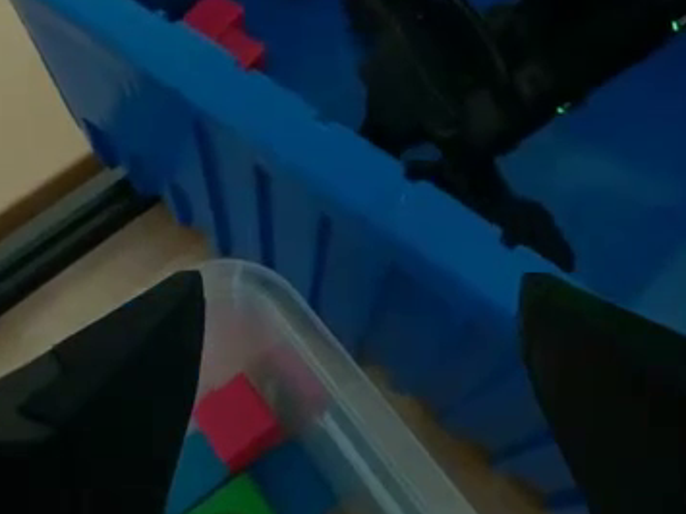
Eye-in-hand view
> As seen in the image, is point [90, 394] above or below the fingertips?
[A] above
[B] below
[B] below
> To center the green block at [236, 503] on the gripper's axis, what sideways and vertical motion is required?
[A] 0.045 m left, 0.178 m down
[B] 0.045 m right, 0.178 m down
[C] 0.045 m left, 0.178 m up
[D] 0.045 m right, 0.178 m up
[A] 0.045 m left, 0.178 m down
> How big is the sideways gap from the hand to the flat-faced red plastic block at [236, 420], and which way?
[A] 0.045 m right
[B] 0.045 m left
[B] 0.045 m left
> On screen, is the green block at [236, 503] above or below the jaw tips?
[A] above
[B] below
[B] below
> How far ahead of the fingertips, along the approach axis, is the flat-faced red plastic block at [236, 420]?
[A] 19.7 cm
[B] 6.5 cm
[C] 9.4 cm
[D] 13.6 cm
[D] 13.6 cm
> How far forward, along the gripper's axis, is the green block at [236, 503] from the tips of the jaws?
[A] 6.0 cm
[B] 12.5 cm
[B] 12.5 cm
